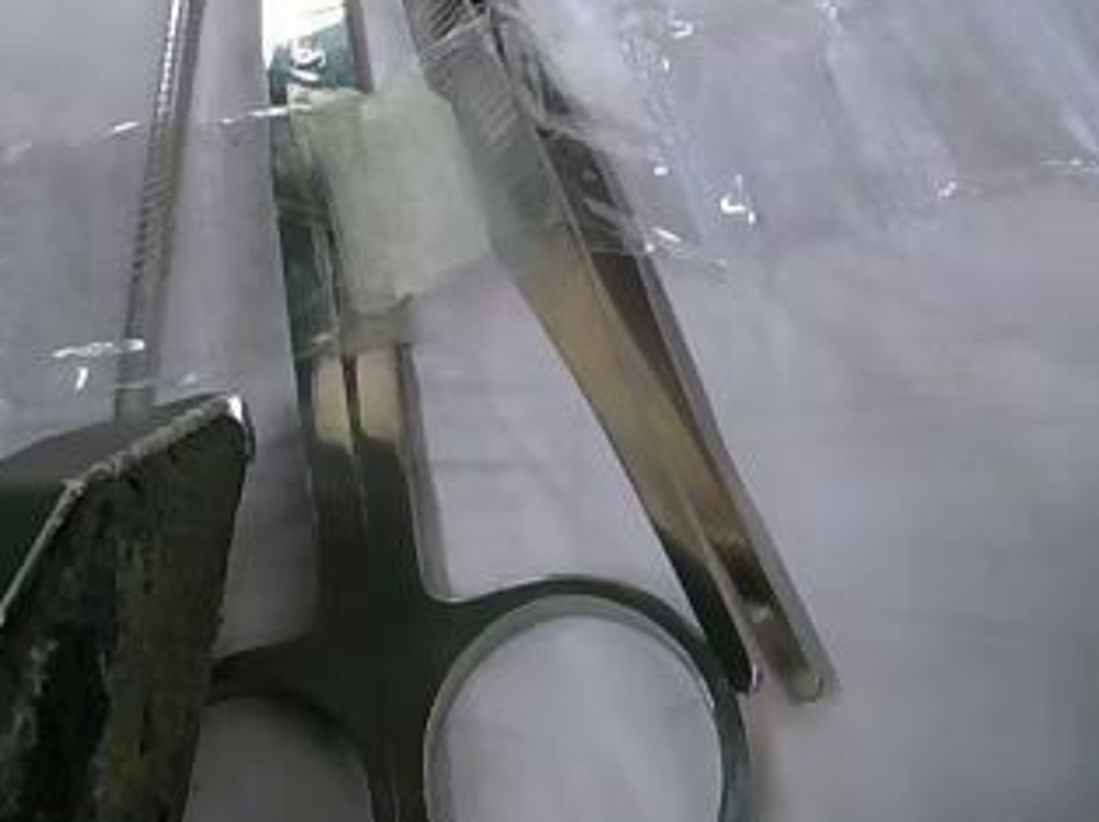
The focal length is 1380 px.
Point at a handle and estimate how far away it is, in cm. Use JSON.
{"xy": [495, 617], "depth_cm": 10.0}
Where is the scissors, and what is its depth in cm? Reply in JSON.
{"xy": [386, 659], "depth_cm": 9.8}
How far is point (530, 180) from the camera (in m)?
0.121
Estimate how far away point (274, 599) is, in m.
0.102
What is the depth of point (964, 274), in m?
0.115
